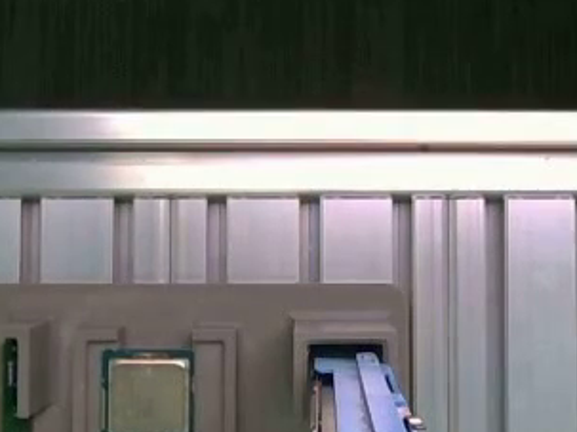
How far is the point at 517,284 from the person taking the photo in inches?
12.61

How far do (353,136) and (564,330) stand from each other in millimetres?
123

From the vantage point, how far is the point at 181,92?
1.137m

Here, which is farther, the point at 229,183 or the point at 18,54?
the point at 18,54

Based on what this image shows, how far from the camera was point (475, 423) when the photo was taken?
0.319 meters

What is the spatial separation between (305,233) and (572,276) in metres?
0.117

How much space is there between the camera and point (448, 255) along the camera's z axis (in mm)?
321

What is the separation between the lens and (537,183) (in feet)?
1.054

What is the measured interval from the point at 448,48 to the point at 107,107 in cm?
52.3

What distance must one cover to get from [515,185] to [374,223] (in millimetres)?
63

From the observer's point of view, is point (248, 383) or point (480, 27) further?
point (480, 27)

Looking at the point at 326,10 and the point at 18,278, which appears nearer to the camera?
the point at 18,278

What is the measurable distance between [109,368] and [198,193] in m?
0.080

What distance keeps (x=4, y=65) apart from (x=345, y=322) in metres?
0.991

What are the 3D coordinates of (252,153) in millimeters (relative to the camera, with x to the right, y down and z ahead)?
(-15, -27, 324)

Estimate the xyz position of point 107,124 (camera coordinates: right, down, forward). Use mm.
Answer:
(-77, -39, 324)

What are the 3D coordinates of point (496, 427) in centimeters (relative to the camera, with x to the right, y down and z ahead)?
(8.9, 9.0, 31.9)

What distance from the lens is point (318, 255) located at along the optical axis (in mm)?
322

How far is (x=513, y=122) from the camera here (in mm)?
322

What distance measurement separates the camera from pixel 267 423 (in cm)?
31.1

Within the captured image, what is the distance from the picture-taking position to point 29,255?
1.067ft
